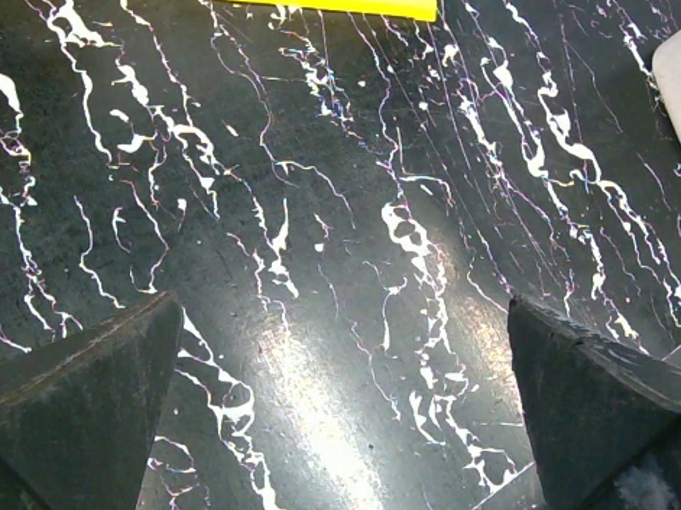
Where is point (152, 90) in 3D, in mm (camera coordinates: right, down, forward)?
(-120, -105, 356)

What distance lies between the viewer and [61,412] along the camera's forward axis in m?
0.090

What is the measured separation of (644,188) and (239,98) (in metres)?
0.335

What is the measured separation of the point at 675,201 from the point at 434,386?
0.274m

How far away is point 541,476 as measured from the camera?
0.124 meters

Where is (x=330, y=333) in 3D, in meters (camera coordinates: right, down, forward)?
(-0.006, 0.049, 0.361)

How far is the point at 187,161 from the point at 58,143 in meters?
0.075

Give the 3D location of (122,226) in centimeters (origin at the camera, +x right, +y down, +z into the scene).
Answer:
(-13.0, -1.7, 33.6)

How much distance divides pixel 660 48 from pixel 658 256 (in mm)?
187

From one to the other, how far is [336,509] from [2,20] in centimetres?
35.8

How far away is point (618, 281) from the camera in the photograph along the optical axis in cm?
43.5

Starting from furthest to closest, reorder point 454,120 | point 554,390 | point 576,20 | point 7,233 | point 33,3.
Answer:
point 576,20
point 454,120
point 33,3
point 7,233
point 554,390

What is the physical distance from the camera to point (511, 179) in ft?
1.388

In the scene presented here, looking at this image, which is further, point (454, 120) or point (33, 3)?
point (454, 120)

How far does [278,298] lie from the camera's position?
355 millimetres

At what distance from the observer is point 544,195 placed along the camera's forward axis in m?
0.429

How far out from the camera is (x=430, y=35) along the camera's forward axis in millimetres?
427

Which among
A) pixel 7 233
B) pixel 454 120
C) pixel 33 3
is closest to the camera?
pixel 7 233

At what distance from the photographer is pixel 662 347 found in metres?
0.435

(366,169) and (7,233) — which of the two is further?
(366,169)

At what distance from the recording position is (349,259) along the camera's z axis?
0.373 meters

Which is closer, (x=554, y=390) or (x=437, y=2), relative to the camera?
(x=554, y=390)

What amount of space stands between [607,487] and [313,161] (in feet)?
1.018
